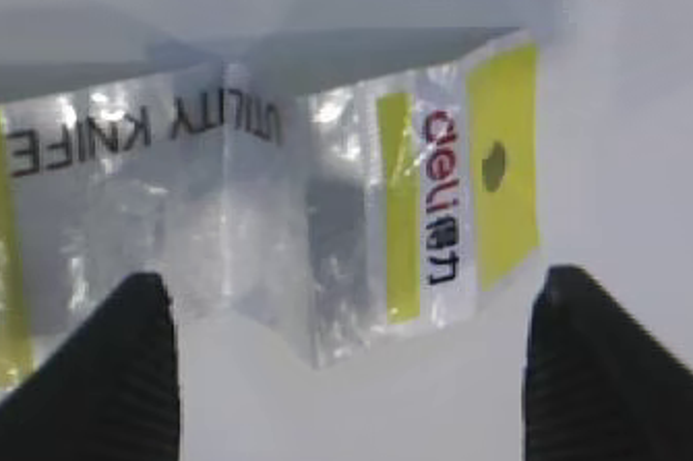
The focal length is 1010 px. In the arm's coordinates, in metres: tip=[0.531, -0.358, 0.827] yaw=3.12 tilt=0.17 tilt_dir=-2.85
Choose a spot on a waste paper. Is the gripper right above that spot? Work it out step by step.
Waste paper: pixel (147, 220)
Where the gripper would land: (327, 238)
Error right in the image ≈ -0.024 m
Error up in the image ≈ -0.001 m
Image right, in the arm's axes = (cos(yaw), sin(yaw)) = (cos(3.12), sin(3.12)) = (-1.000, 0.022)
Image up, in the arm's axes = (-sin(yaw), cos(yaw)) = (-0.022, -1.000)
Move = error right * image right + error up * image up = -0.024 * (-1.000, 0.022) + (-0.001) * (-0.022, -1.000) = (0.024, 0.000) m
Goal = tip + move = (0.531, -0.358) + (0.024, 0.000) = (0.555, -0.358) m
Distance to move = sqrt(0.024^2 + 0.000^2) = 0.024 m
Lined up (within 0.02 m)? 0.024 >= 0.02, so no
